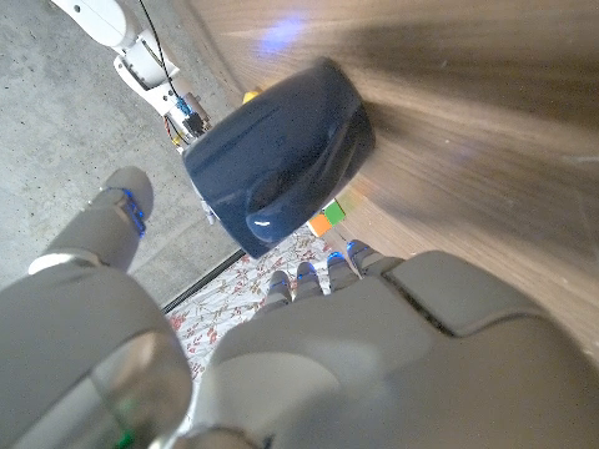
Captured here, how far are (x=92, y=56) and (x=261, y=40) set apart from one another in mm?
782

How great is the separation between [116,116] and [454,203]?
39.21 inches

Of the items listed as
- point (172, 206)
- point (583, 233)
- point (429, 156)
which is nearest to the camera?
point (583, 233)

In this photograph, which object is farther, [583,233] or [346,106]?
[346,106]

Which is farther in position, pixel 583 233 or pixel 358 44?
pixel 358 44

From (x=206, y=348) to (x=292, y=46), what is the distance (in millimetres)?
901

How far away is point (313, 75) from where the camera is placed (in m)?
0.17

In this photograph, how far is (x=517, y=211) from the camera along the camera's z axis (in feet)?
0.37

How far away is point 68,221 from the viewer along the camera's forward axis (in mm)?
926

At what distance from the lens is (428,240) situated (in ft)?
0.67

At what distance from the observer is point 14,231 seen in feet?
2.89

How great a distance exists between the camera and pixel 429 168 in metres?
0.15

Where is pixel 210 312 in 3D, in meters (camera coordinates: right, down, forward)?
(-0.331, 0.299, 1.019)

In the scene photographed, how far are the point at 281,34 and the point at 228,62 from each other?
345 mm

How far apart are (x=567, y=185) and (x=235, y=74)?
1.728 feet

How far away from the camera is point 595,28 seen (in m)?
0.06

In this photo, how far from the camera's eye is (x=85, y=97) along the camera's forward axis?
2.636 ft

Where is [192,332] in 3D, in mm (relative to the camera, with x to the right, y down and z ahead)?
(-388, 360, 996)

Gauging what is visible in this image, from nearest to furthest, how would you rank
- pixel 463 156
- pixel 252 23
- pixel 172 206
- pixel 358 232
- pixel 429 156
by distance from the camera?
pixel 463 156 → pixel 429 156 → pixel 252 23 → pixel 358 232 → pixel 172 206

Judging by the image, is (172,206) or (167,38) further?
(172,206)

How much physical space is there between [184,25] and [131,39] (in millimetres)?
442

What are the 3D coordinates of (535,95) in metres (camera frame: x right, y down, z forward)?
(0.068, -0.034, 0.083)

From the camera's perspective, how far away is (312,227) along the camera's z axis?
39.8 centimetres
